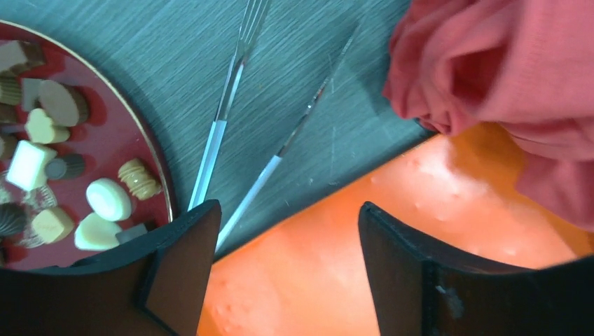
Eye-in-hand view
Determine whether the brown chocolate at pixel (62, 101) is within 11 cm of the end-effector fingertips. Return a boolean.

False

